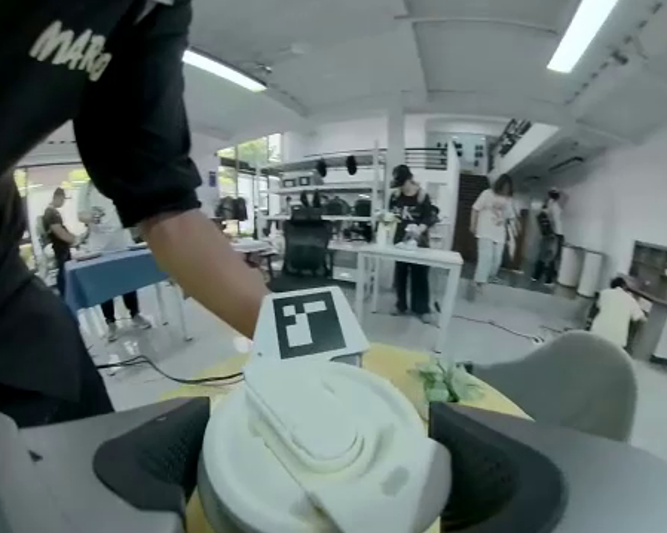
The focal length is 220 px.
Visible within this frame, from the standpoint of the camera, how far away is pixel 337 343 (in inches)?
6.46

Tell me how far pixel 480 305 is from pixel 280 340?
3438mm

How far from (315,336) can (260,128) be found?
185.08 inches

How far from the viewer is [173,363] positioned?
4.909 ft

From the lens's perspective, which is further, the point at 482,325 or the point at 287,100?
the point at 287,100

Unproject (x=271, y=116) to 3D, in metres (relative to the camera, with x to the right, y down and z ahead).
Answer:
(-1.033, -2.615, 3.475)

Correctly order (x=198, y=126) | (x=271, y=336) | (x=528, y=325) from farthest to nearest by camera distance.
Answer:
(x=198, y=126) > (x=528, y=325) > (x=271, y=336)

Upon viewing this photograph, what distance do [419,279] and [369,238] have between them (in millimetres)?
901

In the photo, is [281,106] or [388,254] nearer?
[388,254]

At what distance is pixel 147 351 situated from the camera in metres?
1.582

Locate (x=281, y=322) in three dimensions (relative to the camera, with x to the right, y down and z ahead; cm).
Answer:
(-4.3, 4.6, 17.7)

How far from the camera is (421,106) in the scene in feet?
9.325

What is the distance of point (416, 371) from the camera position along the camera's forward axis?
275 millimetres

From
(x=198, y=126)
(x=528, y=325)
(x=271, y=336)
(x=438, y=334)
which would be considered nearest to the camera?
(x=271, y=336)

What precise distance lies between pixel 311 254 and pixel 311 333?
210.3 centimetres

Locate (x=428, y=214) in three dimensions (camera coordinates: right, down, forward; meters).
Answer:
(0.936, -0.523, 2.139)

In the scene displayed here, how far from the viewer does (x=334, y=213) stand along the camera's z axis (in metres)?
3.229

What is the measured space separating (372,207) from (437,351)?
1.922 metres

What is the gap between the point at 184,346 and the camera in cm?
172.8

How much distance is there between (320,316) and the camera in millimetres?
180

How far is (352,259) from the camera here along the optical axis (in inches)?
156.56

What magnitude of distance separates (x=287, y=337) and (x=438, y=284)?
3381mm
